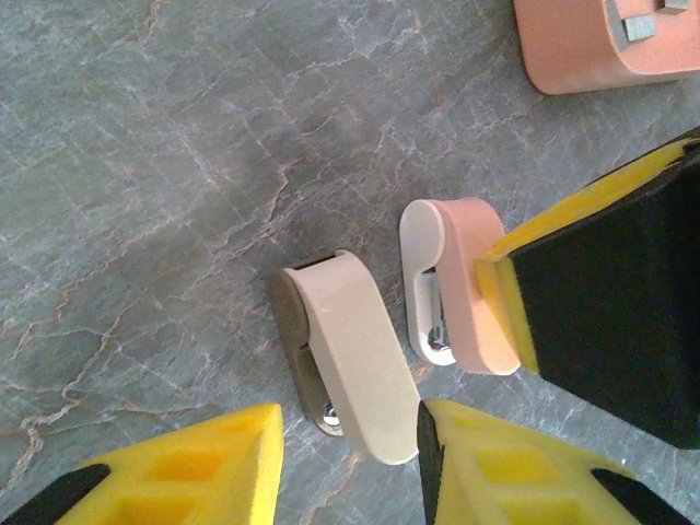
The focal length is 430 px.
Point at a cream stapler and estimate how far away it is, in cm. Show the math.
Pixel: (350, 350)
Edges: (313, 262), (381, 462)
Apparent span = √((381 − 313)² + (462 − 262)²) = 211 px
Physical span ≈ 6.1 cm
Distance from the camera = focal length × physical span ÷ apparent span = 430 × 6.1 ÷ 211 = 12.4 cm
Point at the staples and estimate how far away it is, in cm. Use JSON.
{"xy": [639, 24], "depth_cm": 23.7}
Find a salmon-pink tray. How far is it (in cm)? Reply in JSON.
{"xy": [569, 55], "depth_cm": 18.2}
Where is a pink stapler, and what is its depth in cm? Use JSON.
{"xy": [471, 290], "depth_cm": 14.3}
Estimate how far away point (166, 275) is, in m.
0.13
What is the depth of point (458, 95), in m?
0.19
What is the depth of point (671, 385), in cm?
8.8
